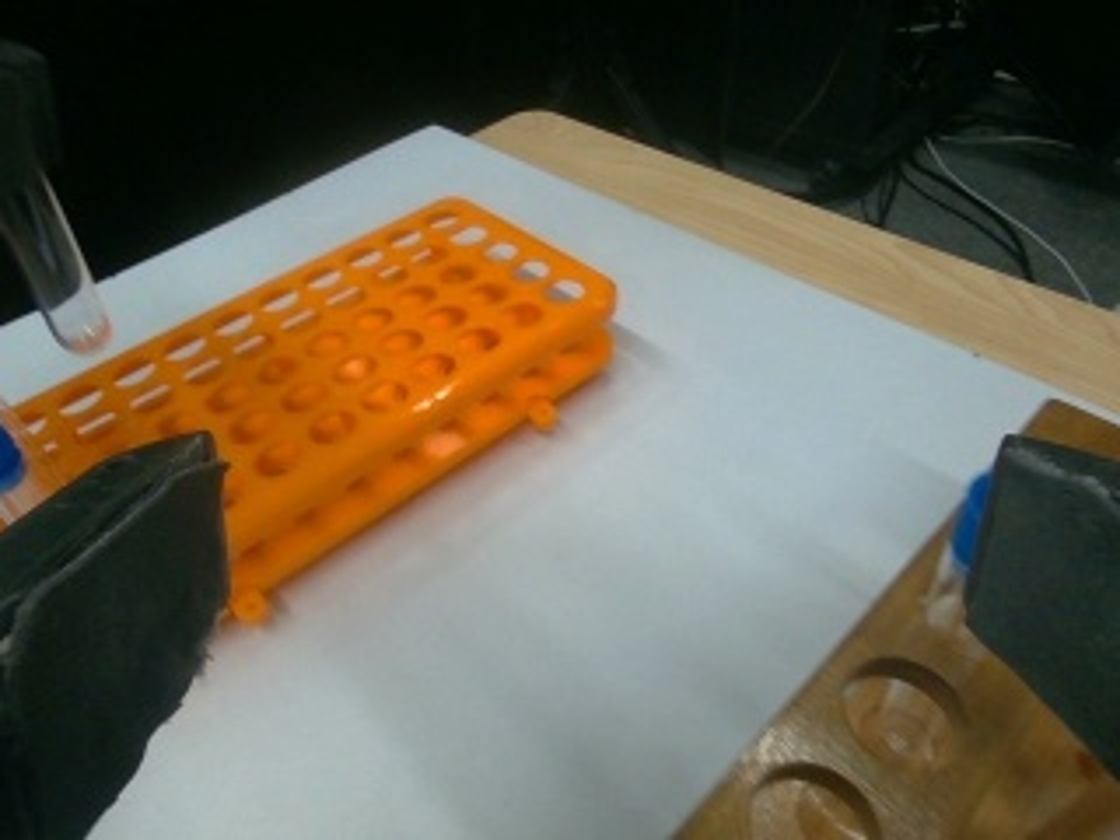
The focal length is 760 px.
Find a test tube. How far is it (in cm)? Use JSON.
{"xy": [26, 211], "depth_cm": 16.2}
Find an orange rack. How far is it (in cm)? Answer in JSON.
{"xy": [355, 376], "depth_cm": 30.1}
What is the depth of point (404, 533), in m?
0.299
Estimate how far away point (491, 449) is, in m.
0.326
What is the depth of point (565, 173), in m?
0.532
